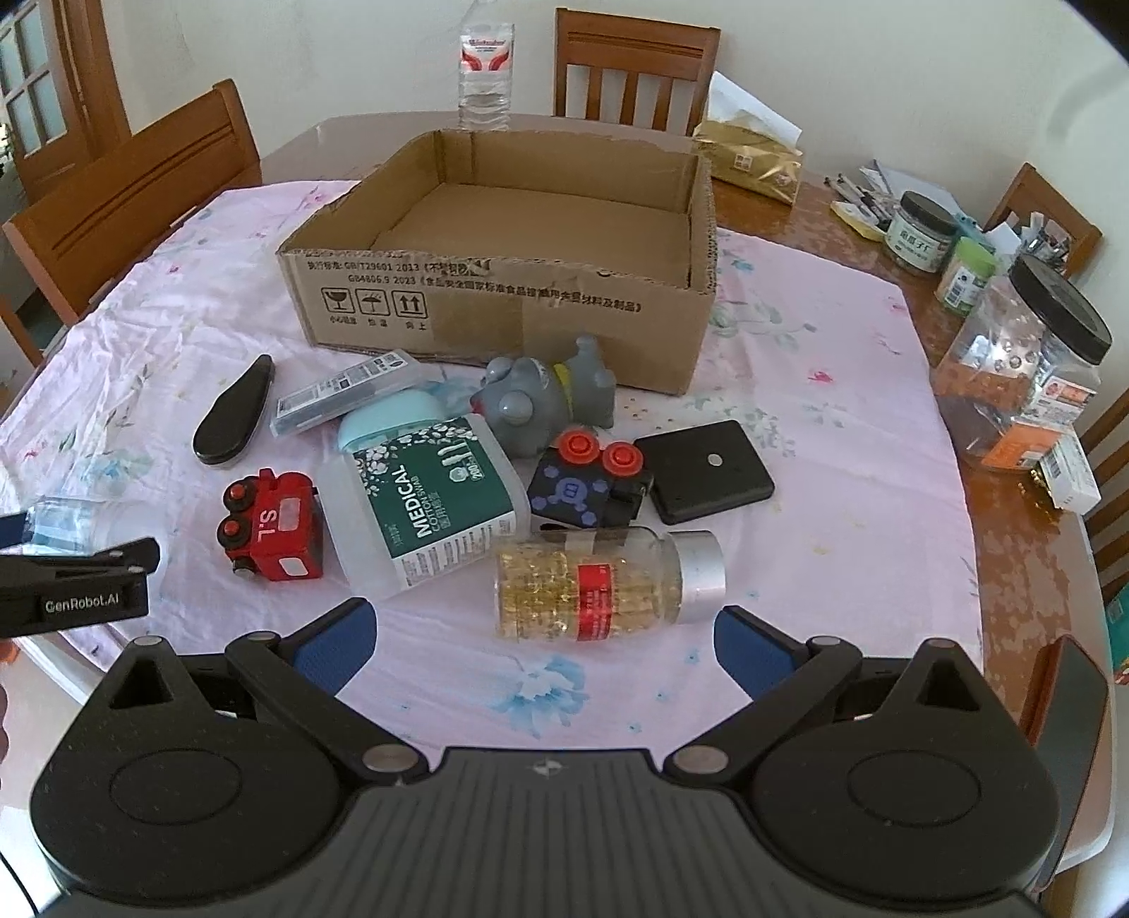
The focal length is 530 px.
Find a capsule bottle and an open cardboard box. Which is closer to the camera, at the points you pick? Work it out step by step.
Capsule bottle: pixel (606, 582), depth ≈ 19.3 cm
Open cardboard box: pixel (509, 311), depth ≈ 27.2 cm
Depths: 19.3 < 27.2
Closer to the camera: capsule bottle
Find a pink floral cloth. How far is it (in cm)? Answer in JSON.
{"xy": [811, 423], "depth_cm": 29.9}
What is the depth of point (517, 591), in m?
0.192
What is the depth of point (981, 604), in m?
0.230
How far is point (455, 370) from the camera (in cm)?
31.2
